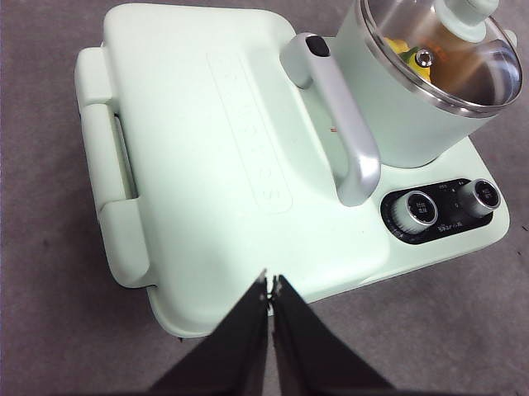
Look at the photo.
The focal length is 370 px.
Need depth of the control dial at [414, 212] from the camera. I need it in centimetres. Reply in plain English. From where the picture was taken, the control dial at [414, 212] is about 31.3 cm away.
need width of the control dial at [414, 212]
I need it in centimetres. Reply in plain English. The control dial at [414, 212] is roughly 3.8 cm across.
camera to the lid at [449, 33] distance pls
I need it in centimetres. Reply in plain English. The lid at [449, 33] has a depth from the camera of 30.2 cm.
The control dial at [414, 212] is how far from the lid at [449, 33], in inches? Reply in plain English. The Euclidean distance from the lid at [449, 33] to the control dial at [414, 212] measures 5.8 in.
